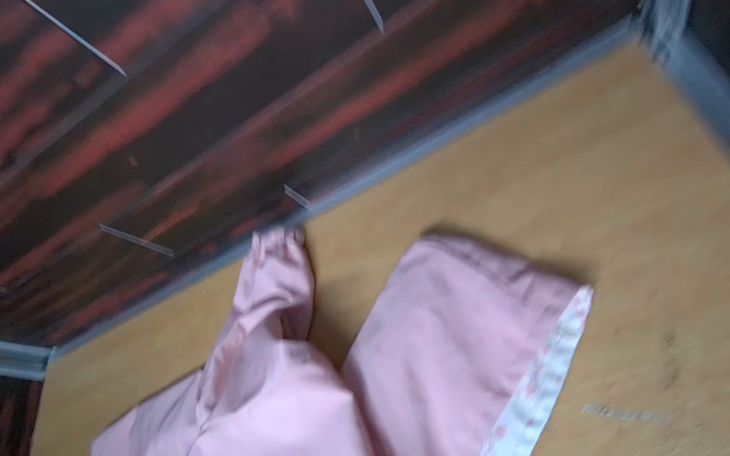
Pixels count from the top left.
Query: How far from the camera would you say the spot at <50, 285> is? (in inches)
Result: 26.3in.
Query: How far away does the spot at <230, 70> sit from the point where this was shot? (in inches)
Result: 16.8in.
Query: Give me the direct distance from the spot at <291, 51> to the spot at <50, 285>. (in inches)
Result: 21.9in.
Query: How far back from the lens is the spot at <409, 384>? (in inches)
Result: 15.0in.
